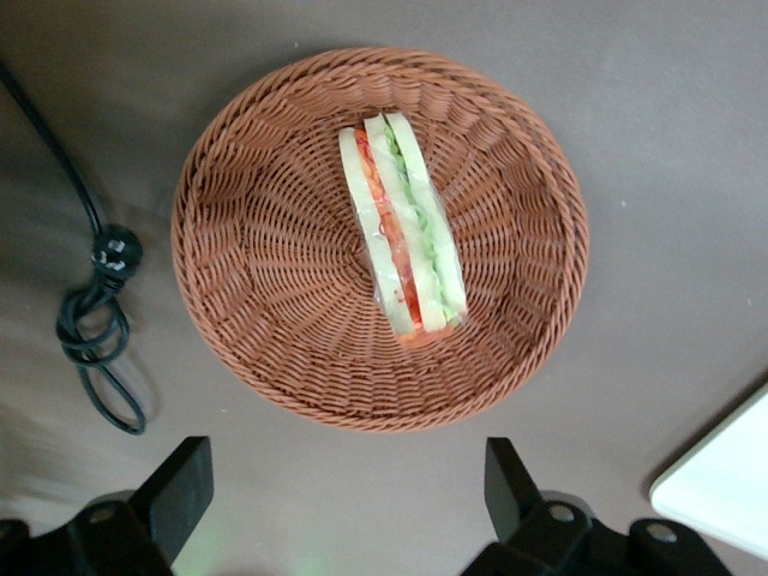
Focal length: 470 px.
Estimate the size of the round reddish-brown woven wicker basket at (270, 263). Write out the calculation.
Actual size ≈ 28.3 cm
Opposite edges: (173, 239), (587, 239)
Size in the image = 587 − 173 = 414 px
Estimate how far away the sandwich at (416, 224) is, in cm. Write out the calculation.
Actual size ≈ 4.9 cm
Opposite edges: (365, 239), (445, 217)
Size in the image = √((445 − 365)² + (239 − 217)²) = 83 px
Depth = focal length × actual size / size in the image = 470 × 4.9 / 83 = 27.7 cm
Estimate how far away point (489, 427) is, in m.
0.466
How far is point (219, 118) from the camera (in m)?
0.286
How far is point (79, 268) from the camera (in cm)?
39.7
